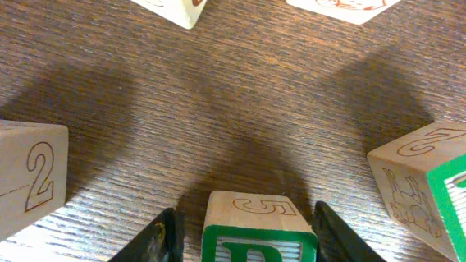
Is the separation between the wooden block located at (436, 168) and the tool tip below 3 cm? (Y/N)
N
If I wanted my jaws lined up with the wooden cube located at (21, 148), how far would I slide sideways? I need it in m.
left 0.059 m
